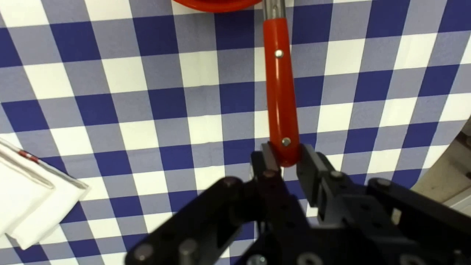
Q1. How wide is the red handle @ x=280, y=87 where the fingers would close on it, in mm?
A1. Somewhere near 16 millimeters.

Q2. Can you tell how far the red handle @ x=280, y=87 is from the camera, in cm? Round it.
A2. The camera is 16 centimeters from the red handle @ x=280, y=87.

